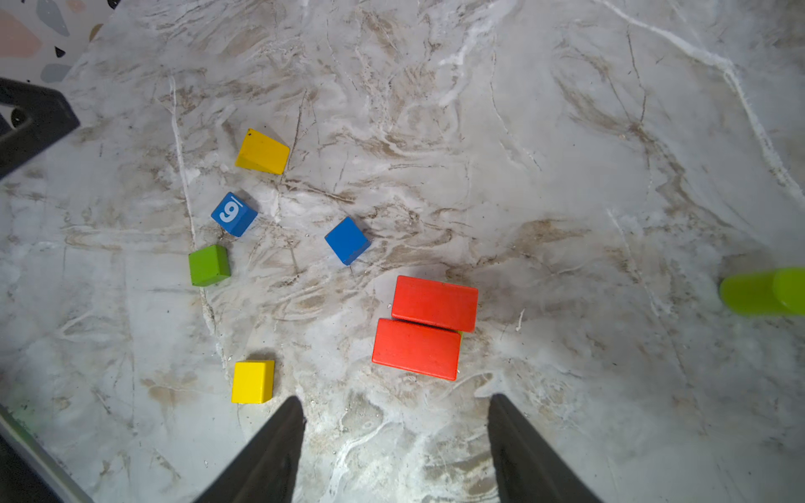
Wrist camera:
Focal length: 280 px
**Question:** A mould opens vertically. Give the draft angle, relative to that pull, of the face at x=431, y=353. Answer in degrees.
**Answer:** 88

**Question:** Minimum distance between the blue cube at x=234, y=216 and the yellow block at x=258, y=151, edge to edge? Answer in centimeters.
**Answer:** 3.0

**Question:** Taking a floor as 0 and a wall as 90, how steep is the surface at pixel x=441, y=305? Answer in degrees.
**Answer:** 2

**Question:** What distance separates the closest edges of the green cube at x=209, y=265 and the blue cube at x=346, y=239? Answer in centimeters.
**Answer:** 10.4

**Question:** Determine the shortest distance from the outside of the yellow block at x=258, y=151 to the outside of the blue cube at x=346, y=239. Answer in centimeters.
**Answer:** 9.1

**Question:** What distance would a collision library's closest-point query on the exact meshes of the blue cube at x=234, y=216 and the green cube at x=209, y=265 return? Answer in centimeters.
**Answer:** 1.5

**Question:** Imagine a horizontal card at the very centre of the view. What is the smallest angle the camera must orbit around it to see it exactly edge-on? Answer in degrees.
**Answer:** 76

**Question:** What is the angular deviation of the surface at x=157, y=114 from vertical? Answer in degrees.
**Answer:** 90

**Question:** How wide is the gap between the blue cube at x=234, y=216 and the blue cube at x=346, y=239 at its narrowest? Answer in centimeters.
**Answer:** 8.5

